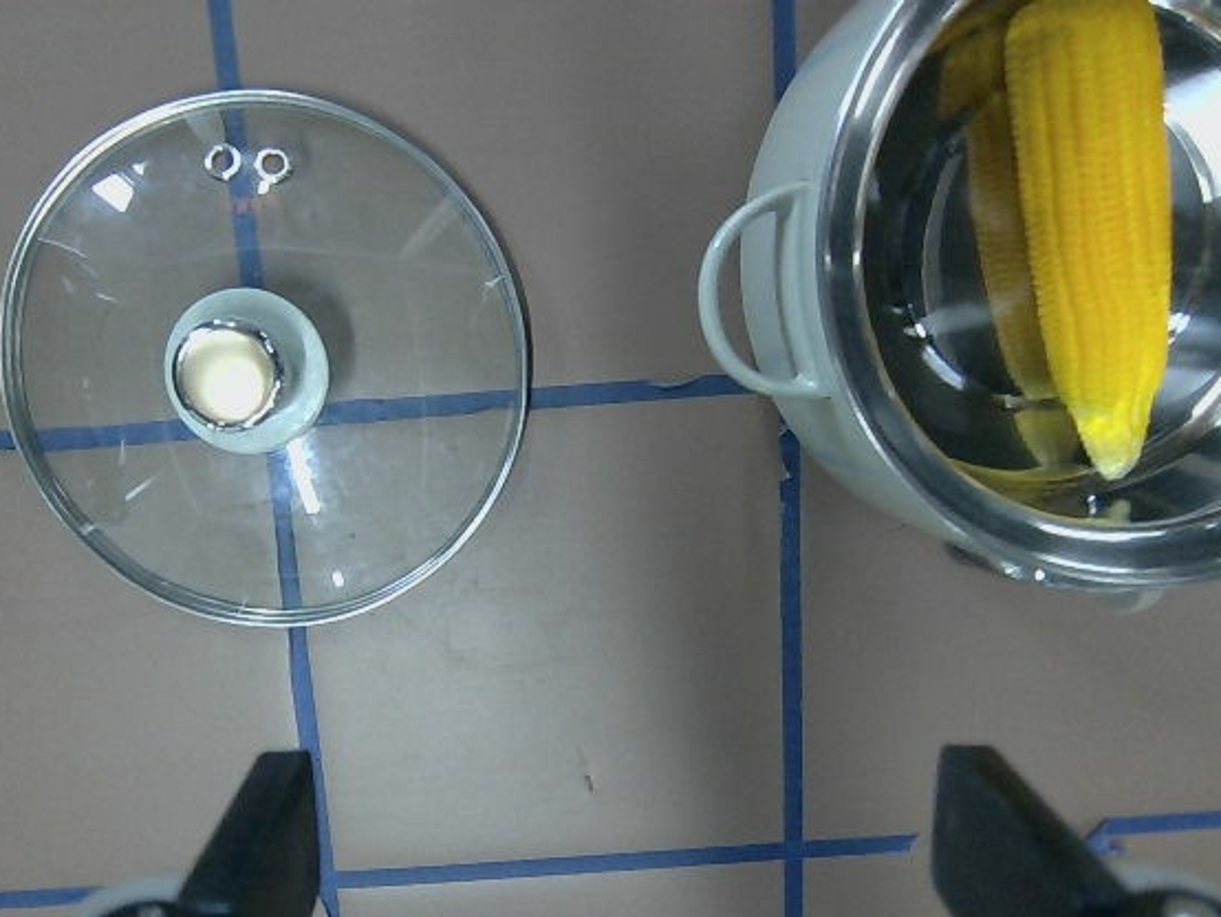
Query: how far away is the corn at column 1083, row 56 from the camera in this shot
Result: 35.6 centimeters
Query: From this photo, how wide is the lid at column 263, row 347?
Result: 23.7 centimeters
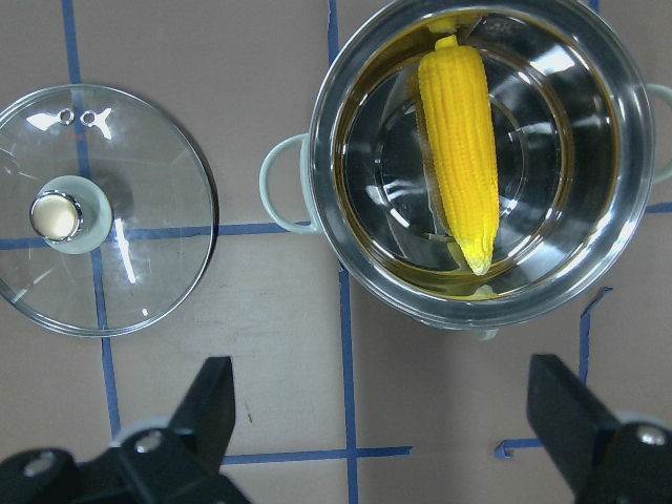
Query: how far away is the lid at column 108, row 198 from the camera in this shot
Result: 46.3 centimeters
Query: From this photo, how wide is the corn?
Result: 4.7 centimeters
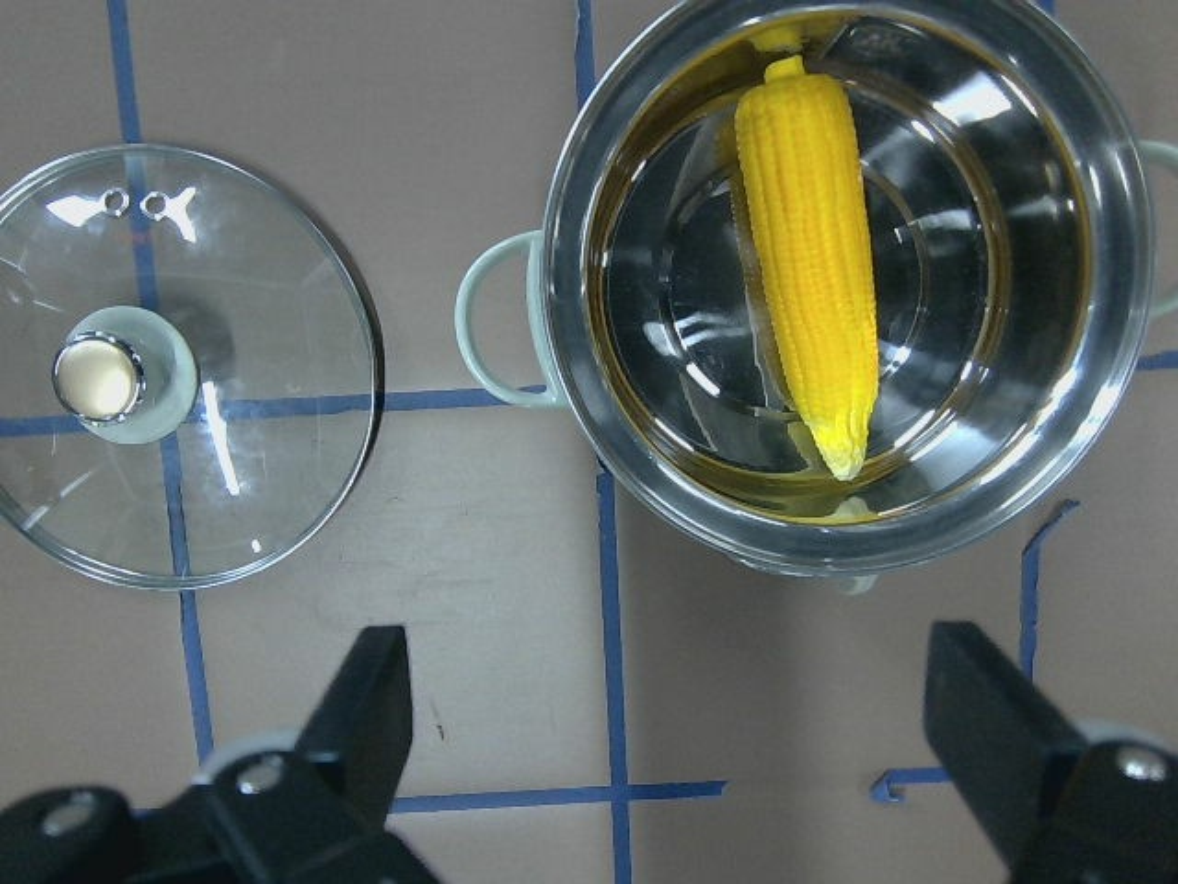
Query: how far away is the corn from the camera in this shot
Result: 36.2 centimeters
